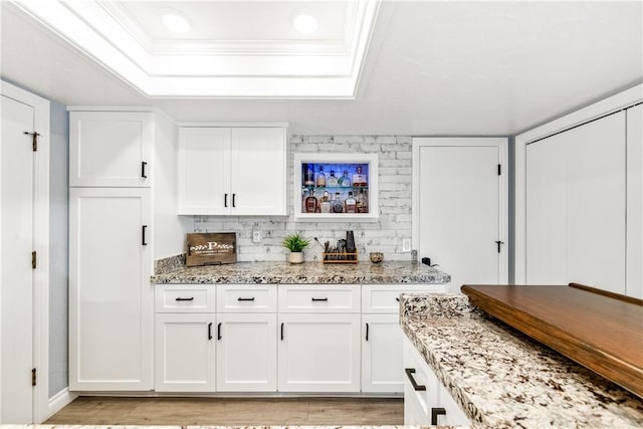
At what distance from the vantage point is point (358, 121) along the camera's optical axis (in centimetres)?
259

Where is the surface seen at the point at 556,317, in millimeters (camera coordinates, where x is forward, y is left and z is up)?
(956, -705, -311)

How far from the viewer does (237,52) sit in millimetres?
2047

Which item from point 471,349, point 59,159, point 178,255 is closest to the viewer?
point 471,349

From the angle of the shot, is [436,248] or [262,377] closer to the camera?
[262,377]

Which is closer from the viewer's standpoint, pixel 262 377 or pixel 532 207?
pixel 262 377

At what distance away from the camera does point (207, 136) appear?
8.87ft

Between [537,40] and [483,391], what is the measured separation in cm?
148

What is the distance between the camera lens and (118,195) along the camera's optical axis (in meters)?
2.32

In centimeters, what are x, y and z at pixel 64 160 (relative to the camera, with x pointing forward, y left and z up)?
(230, 186, 39)

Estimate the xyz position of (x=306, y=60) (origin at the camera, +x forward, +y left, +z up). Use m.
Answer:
(2.04, 0.09, 0.98)

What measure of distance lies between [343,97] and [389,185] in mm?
1212

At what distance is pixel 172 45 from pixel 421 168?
2.26 meters

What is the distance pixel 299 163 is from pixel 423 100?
4.17 ft

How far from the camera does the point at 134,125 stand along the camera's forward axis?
7.63 ft

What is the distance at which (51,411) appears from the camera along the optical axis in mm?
2186

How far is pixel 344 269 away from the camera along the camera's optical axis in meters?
2.63

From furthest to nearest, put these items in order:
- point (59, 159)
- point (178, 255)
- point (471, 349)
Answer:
point (178, 255), point (59, 159), point (471, 349)

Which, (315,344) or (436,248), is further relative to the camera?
(436,248)

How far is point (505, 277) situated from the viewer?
3.07 metres

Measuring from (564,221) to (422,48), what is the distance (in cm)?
187

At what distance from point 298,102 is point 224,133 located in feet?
2.77

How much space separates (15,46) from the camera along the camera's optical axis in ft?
4.95
